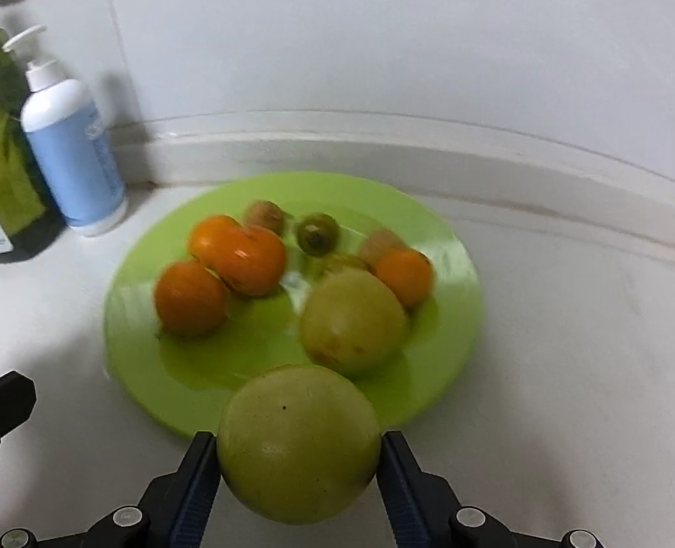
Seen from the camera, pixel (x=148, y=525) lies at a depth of 6.2 centimetres.
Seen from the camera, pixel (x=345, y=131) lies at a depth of 30.9 centimetres.
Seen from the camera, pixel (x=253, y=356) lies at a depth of 20.4 centimetres.
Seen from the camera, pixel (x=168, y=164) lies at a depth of 33.3 centimetres.
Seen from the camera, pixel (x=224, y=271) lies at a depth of 21.4 centimetres.
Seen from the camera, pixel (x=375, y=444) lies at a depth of 10.0 centimetres.
